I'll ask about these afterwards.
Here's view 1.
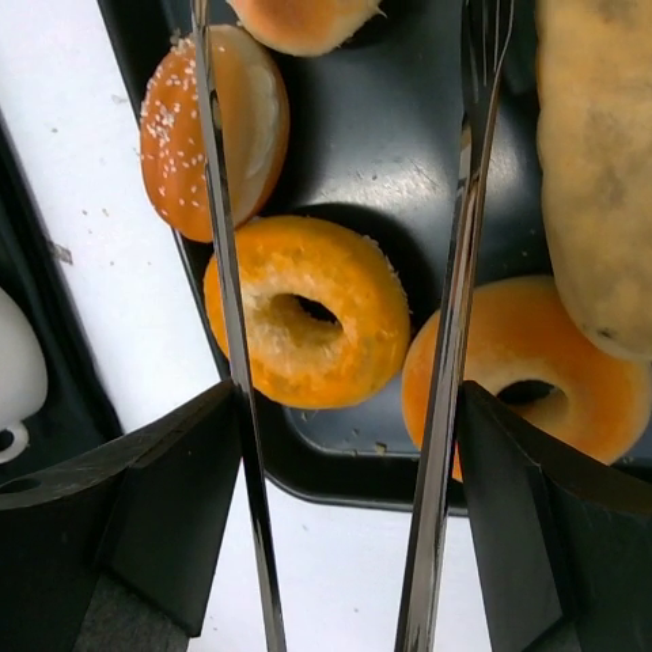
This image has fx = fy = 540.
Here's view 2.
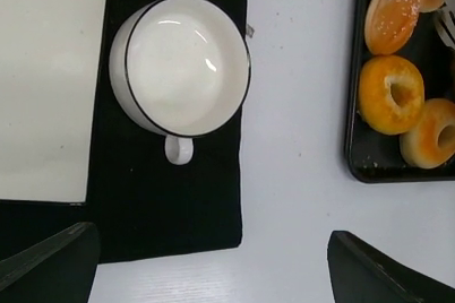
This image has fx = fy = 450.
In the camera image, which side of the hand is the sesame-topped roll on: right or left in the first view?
left
